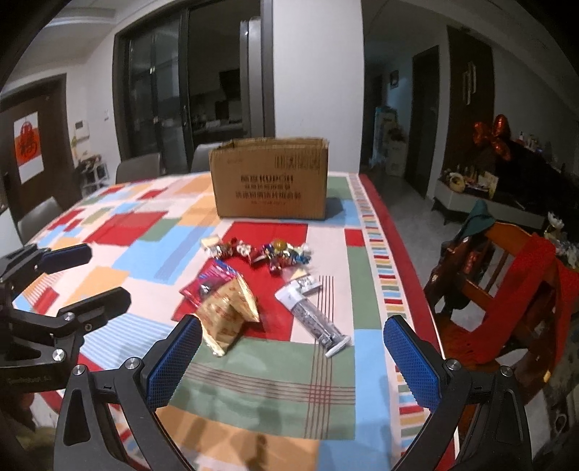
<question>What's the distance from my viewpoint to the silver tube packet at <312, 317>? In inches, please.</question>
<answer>That's 9.4 inches.</answer>
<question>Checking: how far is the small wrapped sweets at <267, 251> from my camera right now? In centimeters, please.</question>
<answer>33.3 centimeters, roughly.</answer>
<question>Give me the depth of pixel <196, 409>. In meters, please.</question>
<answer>Around 0.159 meters.</answer>
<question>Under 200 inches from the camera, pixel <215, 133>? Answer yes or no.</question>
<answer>Yes</answer>
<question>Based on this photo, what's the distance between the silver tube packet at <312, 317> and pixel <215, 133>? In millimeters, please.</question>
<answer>I'd say 3737 millimeters.</answer>
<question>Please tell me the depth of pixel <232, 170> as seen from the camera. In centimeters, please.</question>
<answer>40.3 centimeters, roughly.</answer>
